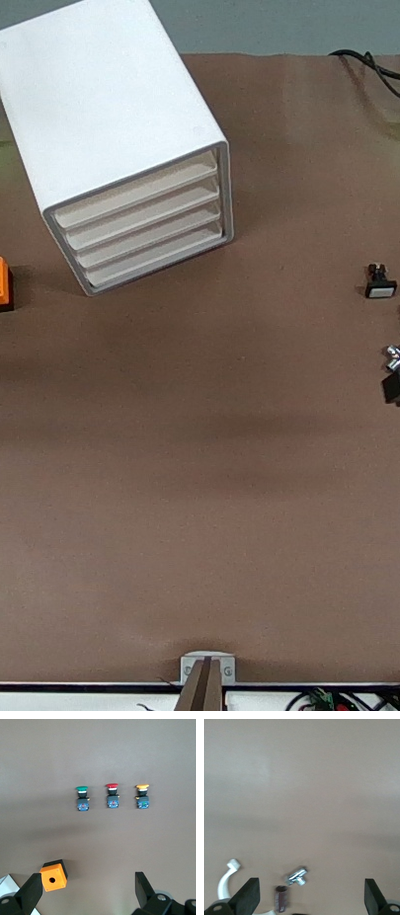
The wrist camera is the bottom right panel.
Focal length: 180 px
Estimate how much forward motion is left before the fingertips draw even with the white curved bracket seen at (226, 886).
294 mm
I'm aiming for the white curved bracket seen at (226, 886): left or right from here?
Left
